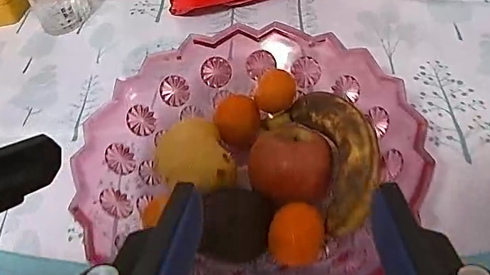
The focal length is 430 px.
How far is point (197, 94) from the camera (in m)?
0.40
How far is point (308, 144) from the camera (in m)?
0.33
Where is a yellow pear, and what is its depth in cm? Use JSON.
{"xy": [190, 154], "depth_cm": 31.5}
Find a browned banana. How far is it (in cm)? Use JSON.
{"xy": [355, 151], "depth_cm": 31.4}
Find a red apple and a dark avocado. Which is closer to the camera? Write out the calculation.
Red apple: pixel (288, 164), depth ≈ 31.6 cm
Dark avocado: pixel (234, 222), depth ≈ 27.6 cm
Depths: 27.6 < 31.6
Closer: dark avocado
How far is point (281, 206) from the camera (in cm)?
31.5
